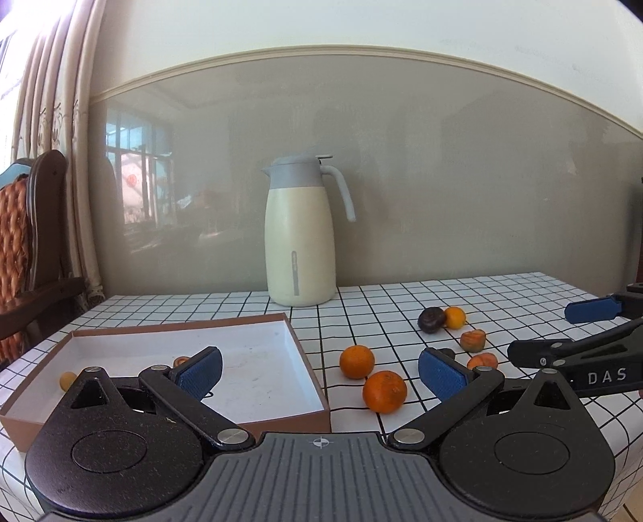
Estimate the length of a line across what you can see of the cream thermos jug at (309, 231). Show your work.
Real span ≈ 27.4 cm
Edge pixels: (307, 155), (312, 305)
Span in the image = sqrt((312 - 307)^2 + (305 - 155)^2) = 150 px
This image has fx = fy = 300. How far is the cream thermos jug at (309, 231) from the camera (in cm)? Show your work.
Distance = focal length * real span / span in the image = 300 * 27.4 / 150 = 54.8 cm
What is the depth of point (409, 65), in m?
0.570
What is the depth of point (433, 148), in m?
0.625
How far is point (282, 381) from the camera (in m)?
0.323
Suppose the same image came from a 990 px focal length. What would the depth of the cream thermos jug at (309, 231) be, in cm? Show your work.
Distance = focal length * real span / span in the image = 990 * 27.4 / 150 = 180.8 cm
